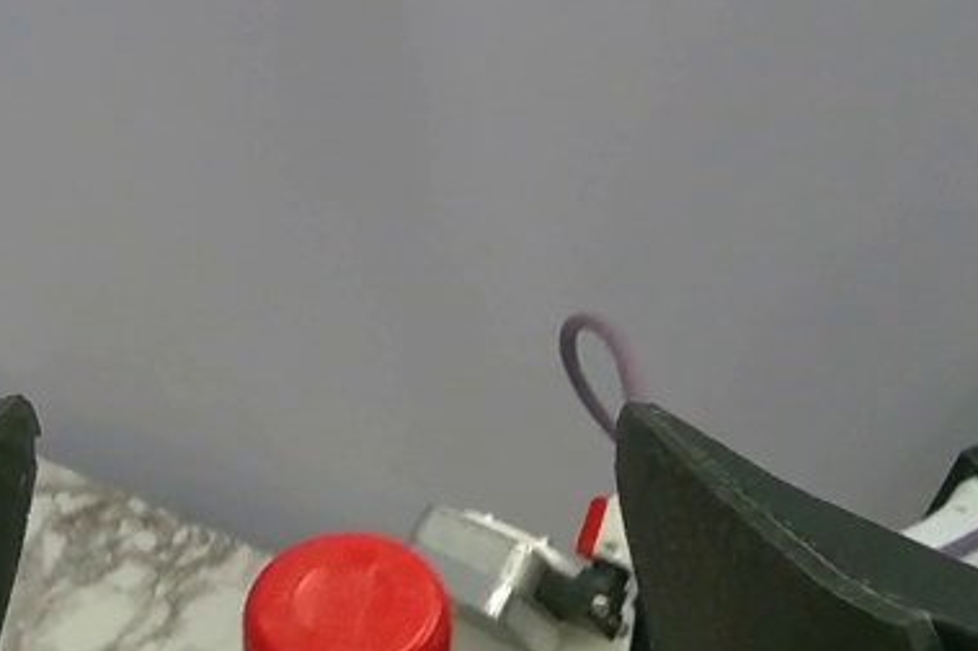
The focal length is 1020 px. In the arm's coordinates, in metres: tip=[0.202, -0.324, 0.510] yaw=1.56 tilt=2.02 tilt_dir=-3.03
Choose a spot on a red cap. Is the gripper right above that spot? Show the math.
Red cap: pixel (347, 608)
Spot straight below the gripper: (291, 545)
Error right in the image: about 0.009 m
Error up in the image: about -0.013 m
Image right, in the arm's axes = (cos(yaw), sin(yaw)) = (cos(1.56), sin(1.56)) = (0.011, 1.000)
Image up, in the arm's axes = (-sin(yaw), cos(yaw)) = (-1.000, 0.011)
Move = error right * image right + error up * image up = 0.009 * (0.011, 1.000) + (-0.013) * (-1.000, 0.011) = (0.013, 0.009) m
Target = tip + move = (0.202, -0.324) + (0.013, 0.009) = (0.215, -0.315) m
Length of the move = sqrt(0.013^2 + 0.009^2) = 0.016 m
Lined up (within 0.02 m)? 0.016 < 0.02, so yes
